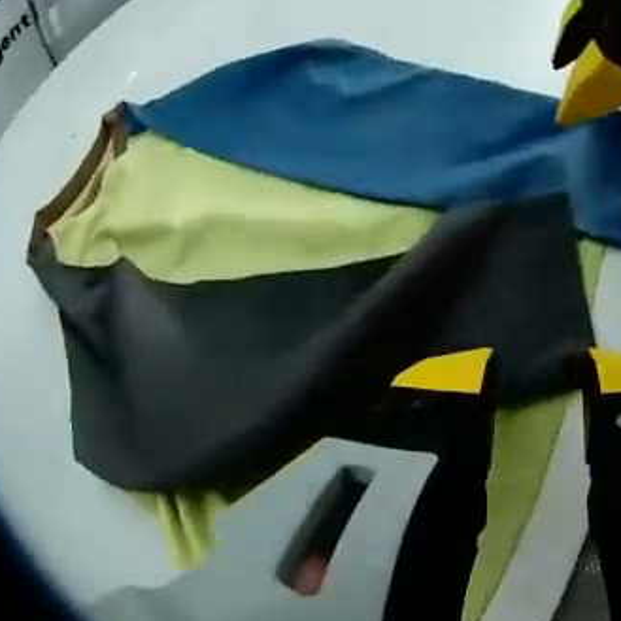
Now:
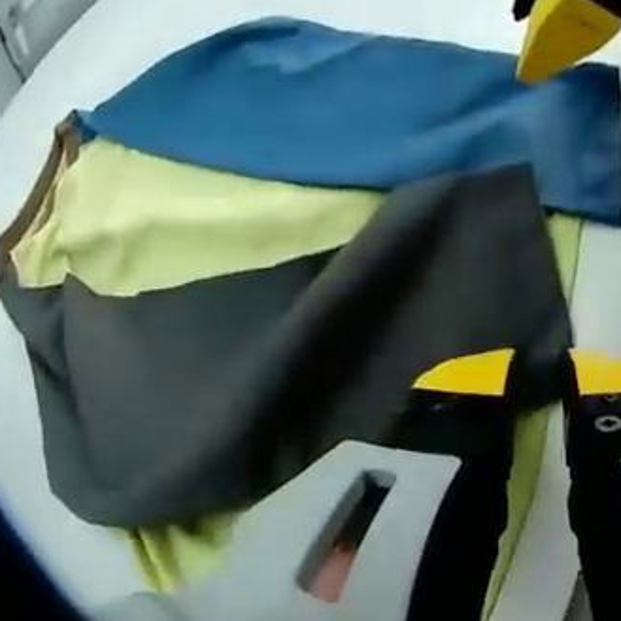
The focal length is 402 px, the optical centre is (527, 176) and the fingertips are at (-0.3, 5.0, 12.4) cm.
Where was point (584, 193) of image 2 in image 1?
[608, 222]
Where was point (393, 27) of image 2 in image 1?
[443, 60]
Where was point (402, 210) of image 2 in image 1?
[454, 227]
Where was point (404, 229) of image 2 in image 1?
[455, 244]
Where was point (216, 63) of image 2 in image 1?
[275, 77]
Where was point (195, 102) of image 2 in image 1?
[252, 111]
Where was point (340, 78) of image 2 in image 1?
[396, 104]
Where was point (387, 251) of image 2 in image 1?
[440, 262]
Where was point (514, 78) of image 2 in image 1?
[553, 120]
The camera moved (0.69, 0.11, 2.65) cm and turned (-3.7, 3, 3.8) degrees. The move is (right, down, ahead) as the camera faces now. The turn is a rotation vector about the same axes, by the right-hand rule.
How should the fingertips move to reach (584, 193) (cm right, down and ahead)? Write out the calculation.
In image 1: (608, 222)
Lens distortion: small
With the camera's turn undone = (608, 222) rotated by (3.7, -3, -3.8) degrees = (588, 191)
Disparity in x = 588 - 584 = 4 px, too small to triangulate
Estimated depth ≈ 16.0 cm
Right of the camera = (x - centre x) * depth / focal length = (584 - 527) * 16.0 / 402 = 2.3 cm
Down from the camera = (y - centre y) * depth / focal length = (193 - 176) * 16.0 / 402 = 0.7 cm
Offset = (right, down, depth) - fingertips = (2.3, 0.7, 16.0) - (-0.3, 5.0, 12.4) = (2.6, -4.3, 3.6) cm
Between the fingers? no
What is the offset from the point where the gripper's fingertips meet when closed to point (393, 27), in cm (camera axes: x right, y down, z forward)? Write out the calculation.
In image 1: (443, 60)
Lens distortion: too large to triangulate
Estimated depth ≈ 23.6 cm
Right of the camera ≈ -8.6 cm
Down from the camera ≈ -9.6 cm
Offset = (right, down, depth) - fingertips = (-8.6, -9.6, 23.6) - (-0.3, 5.0, 12.4) = (-8.3, -14.6, 11.2) cm
Between the fingers? no
